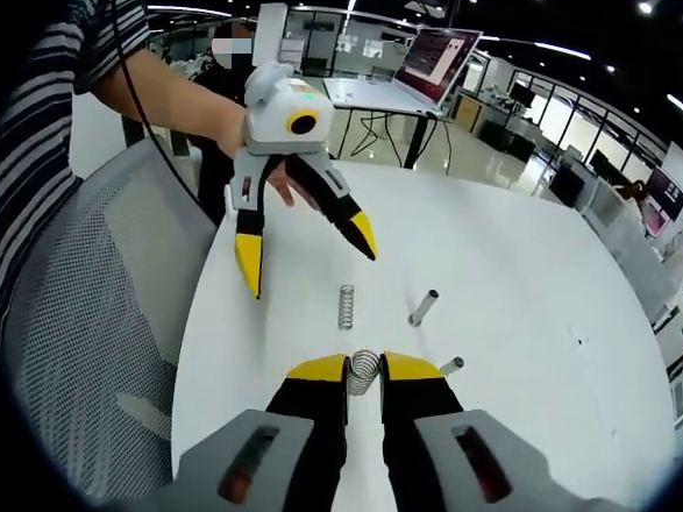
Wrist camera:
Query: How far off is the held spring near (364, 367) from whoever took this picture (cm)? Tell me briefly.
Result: It's roughly 12 cm from the lens.
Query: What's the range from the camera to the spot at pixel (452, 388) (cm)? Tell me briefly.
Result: Around 22 cm.
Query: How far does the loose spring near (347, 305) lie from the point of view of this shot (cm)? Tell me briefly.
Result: Its depth is about 28 cm.
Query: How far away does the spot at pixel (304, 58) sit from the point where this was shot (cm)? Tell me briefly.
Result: The spot at pixel (304, 58) sits about 398 cm away.
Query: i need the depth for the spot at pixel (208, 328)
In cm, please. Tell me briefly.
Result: About 23 cm from the camera.
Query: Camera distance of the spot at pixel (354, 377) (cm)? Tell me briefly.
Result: Looks like 12 cm.
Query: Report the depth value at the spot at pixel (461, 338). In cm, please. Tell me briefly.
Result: 26 cm.
